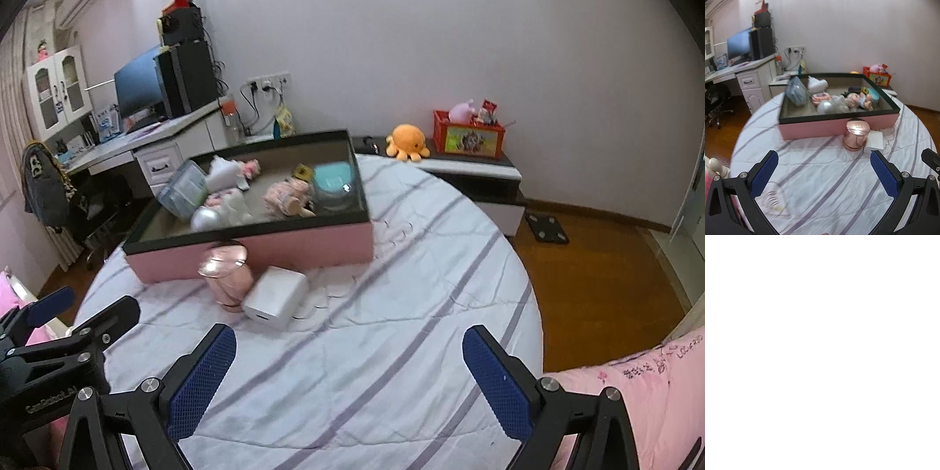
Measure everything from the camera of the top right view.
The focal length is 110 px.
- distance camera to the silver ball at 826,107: 0.247 m
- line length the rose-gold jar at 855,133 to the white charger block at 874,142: 0.056 m
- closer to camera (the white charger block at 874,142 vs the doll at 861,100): the white charger block
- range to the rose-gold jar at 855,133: 0.186 m
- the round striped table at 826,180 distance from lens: 0.164 m
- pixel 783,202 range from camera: 0.130 m
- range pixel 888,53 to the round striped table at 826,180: 1.593 m
